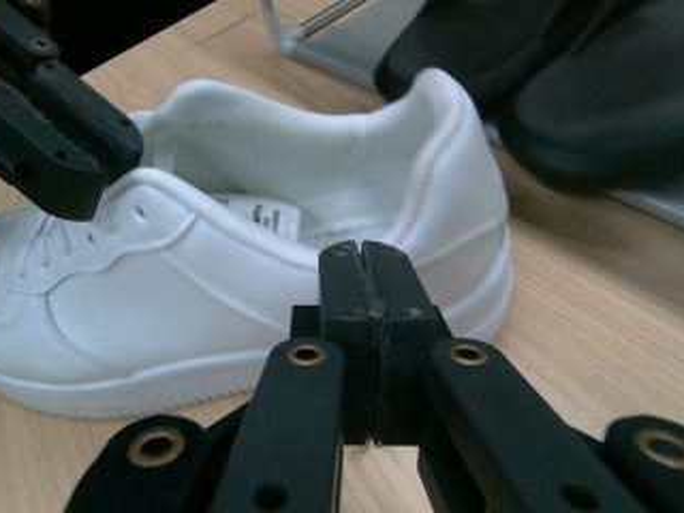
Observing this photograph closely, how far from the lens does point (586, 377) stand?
179 mm

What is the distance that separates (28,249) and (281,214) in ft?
0.372

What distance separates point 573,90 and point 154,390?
0.771 ft

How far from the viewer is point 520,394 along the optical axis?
0.205 ft

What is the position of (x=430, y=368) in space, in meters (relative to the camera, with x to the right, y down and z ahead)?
(0.013, 0.017, 0.070)

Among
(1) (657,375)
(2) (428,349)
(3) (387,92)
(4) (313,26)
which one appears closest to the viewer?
(2) (428,349)

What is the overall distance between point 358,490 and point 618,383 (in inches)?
4.08

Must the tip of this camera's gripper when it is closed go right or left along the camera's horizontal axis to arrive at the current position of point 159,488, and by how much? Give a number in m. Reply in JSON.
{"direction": "left", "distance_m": 0.023}

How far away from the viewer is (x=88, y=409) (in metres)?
0.201

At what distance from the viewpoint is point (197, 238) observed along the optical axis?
155mm

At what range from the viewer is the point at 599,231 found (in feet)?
0.712

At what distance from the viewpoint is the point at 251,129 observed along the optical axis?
0.185 meters

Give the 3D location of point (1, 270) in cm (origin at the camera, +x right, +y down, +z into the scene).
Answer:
(-15.5, 0.6, 20.3)

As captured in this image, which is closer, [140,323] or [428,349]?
[428,349]

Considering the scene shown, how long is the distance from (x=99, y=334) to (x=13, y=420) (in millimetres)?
86

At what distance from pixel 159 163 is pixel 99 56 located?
41.5 centimetres

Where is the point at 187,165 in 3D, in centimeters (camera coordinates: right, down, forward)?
(-6.8, -4.0, 20.0)

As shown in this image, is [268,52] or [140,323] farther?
[268,52]

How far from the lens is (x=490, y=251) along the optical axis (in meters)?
0.157

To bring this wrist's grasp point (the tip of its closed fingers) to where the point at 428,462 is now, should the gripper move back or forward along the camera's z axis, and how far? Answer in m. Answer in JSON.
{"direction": "back", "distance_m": 0.040}

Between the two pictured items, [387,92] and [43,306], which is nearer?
[43,306]

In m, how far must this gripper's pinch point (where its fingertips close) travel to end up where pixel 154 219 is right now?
0.084

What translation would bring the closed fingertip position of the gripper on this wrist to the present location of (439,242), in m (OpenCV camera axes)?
(0.023, -0.010, 0.017)

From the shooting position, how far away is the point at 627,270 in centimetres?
20.3

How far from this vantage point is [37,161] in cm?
12.0

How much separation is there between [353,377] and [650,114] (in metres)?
0.201

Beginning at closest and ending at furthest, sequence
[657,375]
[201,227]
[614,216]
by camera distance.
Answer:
[201,227], [657,375], [614,216]
